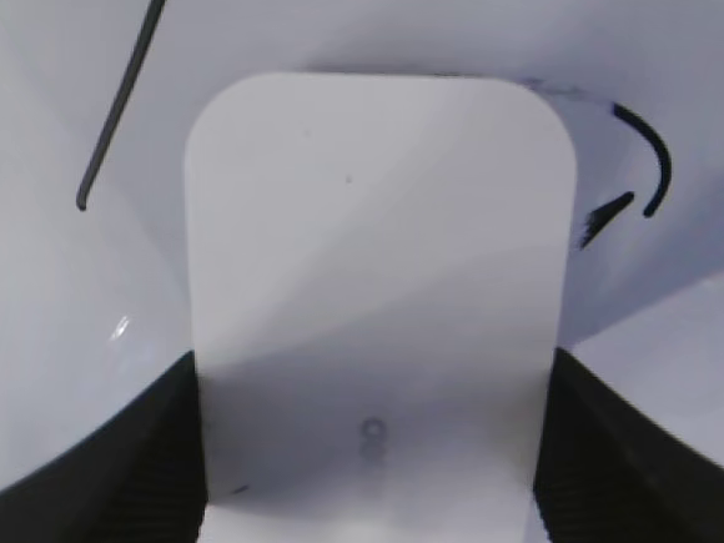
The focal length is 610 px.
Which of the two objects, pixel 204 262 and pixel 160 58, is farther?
pixel 160 58

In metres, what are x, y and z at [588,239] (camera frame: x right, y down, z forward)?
(0.054, -0.008, 0.145)

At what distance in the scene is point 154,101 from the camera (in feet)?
0.444

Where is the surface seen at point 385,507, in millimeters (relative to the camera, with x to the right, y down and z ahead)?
(4, 43, 114)

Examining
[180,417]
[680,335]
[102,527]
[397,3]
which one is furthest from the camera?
[680,335]

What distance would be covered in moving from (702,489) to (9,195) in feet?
0.491

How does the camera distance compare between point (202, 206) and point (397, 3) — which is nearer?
point (202, 206)

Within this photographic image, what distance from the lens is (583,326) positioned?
0.154 metres

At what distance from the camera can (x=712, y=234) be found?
0.471 feet

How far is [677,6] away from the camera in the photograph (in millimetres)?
123

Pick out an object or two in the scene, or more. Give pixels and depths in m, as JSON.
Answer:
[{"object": "eraser", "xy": [375, 232], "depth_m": 0.100}]

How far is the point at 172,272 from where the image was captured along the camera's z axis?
152mm

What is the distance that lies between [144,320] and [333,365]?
73mm

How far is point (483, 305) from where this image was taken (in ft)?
0.338

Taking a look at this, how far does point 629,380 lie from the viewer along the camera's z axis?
16.2 centimetres

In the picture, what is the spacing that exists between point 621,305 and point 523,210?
2.67 inches

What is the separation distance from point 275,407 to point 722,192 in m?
0.111

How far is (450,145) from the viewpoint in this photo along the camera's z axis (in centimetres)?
9.7
